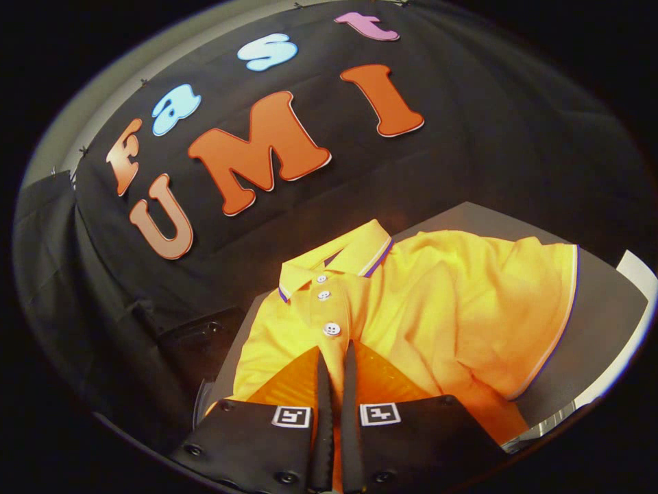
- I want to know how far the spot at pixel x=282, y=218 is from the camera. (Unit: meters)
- 0.664 m
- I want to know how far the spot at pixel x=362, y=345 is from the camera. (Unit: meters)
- 0.129 m
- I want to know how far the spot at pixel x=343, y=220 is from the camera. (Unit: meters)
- 0.666 m
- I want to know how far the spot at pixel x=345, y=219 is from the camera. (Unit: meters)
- 0.664 m
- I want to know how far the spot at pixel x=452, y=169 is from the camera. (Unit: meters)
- 0.580 m
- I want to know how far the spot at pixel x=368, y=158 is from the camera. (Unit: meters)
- 0.583 m
